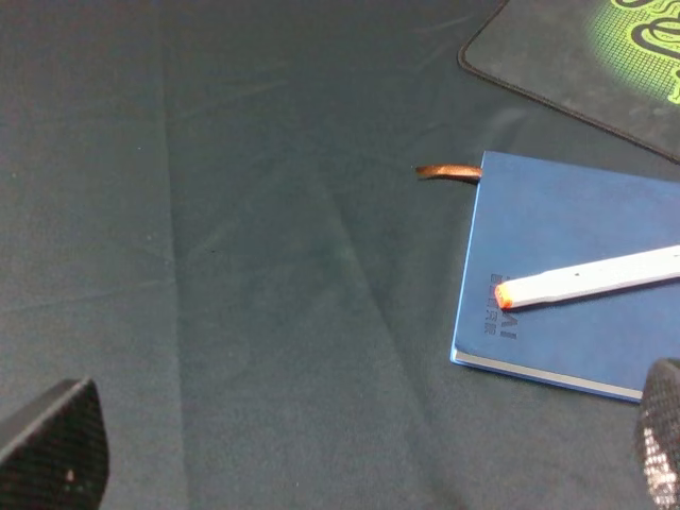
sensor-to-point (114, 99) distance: 48.3 cm.
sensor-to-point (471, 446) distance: 34.1 cm.
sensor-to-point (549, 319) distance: 36.8 cm.
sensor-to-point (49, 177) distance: 44.1 cm.
